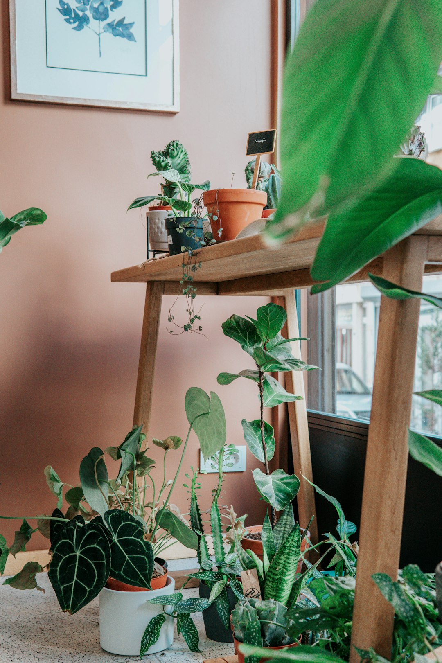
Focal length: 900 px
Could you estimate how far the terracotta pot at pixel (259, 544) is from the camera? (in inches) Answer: 80.5 in.
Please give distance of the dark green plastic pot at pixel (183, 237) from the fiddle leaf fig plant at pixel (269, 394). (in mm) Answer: 406 mm.
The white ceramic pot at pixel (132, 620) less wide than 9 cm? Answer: No.
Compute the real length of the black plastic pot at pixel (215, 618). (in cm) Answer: 13.8 cm.
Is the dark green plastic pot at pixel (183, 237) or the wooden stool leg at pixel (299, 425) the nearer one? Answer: The dark green plastic pot.
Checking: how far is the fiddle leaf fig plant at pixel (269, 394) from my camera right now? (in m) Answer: 2.043 m.
